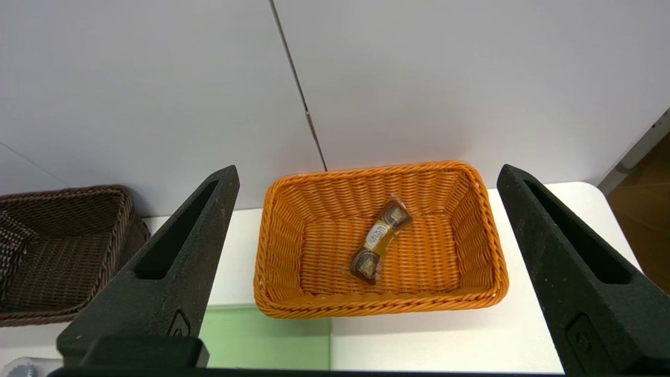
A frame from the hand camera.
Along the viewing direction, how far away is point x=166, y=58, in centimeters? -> 33.7 cm
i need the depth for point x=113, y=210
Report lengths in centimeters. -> 53.9 cm
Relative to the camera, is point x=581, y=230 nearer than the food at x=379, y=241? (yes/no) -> yes
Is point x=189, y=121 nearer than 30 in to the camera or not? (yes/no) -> yes
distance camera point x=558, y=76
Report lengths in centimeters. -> 36.1 cm
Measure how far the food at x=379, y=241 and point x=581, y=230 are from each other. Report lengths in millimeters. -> 386 mm
